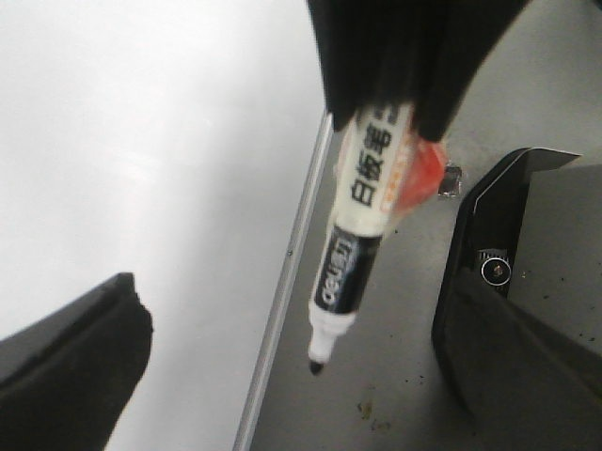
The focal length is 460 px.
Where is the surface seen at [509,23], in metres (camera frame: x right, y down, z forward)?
(0.035, -0.031, 0.079)

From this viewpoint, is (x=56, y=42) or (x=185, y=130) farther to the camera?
(x=185, y=130)

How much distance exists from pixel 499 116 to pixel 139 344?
1.132m

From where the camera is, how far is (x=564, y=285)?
2.171 feet

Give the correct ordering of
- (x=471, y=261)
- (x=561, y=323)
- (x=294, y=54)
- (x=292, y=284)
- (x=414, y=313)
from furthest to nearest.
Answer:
(x=414, y=313), (x=471, y=261), (x=561, y=323), (x=292, y=284), (x=294, y=54)

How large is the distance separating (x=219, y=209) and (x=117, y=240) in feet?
0.252

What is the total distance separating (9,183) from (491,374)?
0.805 ft

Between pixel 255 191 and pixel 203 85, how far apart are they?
8.9 cm

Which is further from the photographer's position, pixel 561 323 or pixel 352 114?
pixel 561 323

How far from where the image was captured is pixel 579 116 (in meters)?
1.042

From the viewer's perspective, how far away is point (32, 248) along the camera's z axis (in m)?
0.253

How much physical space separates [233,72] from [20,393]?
11.53 inches

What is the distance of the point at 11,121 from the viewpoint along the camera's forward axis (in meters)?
0.239

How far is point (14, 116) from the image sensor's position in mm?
240

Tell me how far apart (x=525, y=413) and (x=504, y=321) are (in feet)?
0.053

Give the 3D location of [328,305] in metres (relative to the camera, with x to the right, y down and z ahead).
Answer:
(0.007, 0.028, 0.128)

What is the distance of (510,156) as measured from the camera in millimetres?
986

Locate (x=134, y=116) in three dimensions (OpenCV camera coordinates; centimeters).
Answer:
(-10.2, -5.4, 28.3)

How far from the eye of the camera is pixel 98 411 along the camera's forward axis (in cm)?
8.4

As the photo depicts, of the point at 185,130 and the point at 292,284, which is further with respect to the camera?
the point at 292,284

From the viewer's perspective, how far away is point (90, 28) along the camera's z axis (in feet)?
0.852

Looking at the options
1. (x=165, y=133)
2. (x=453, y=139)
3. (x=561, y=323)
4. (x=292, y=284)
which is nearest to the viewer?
(x=165, y=133)

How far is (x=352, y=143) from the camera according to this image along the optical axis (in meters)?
0.106
